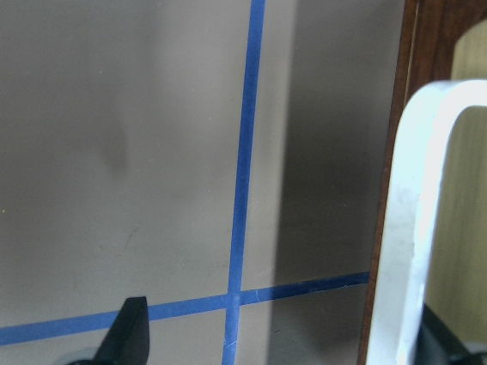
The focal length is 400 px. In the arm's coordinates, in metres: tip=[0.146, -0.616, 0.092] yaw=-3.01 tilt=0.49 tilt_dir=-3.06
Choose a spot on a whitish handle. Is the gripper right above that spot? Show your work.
Whitish handle: at (414, 228)
Where the gripper would land: (183, 236)
Error right in the image ~ 0.020 m
Error up in the image ~ 0.042 m
Image right, in the arm's axes = (cos(yaw), sin(yaw)) = (cos(-3.01), sin(-3.01)) = (-0.991, -0.131)
Image up, in the arm's axes = (-sin(yaw), cos(yaw)) = (0.131, -0.991)
Move = error right * image right + error up * image up = 0.020 * (-0.991, -0.131) + 0.042 * (0.131, -0.991) = (-0.014, -0.044) m
New position = tip + move = (0.146, -0.616) + (-0.014, -0.044) = (0.132, -0.660) m
Distance to move = sqrt((-0.014)**2 + (-0.044)**2) = 0.046 m
Lined up (within 0.02 m)? 0.046 >= 0.02, so no
